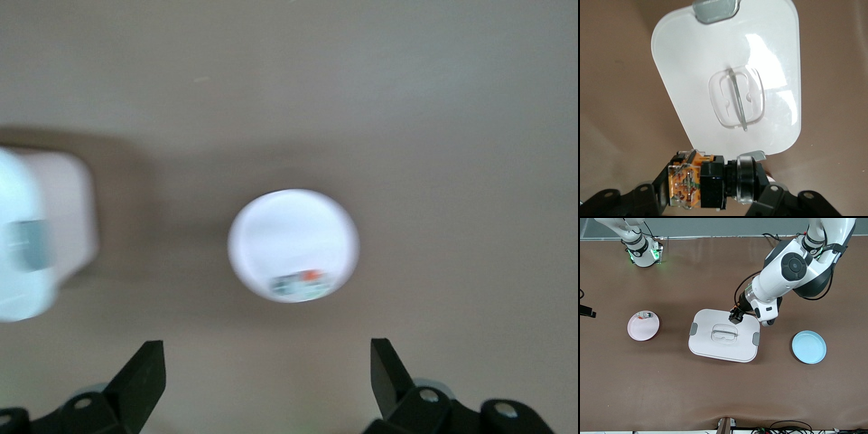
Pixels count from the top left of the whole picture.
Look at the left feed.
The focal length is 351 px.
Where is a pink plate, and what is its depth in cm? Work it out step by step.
Position in the image: (289, 235)
Edge pixels: (228, 246), (358, 246)
Apparent span = 358 - 228 = 130 px
Physical span ≈ 20.8 cm
Depth = focal length × physical span / apparent span = 351 × 20.8 / 130 = 56.2 cm
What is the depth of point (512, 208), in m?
0.493
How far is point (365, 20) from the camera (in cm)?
44.7
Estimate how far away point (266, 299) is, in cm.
58.8
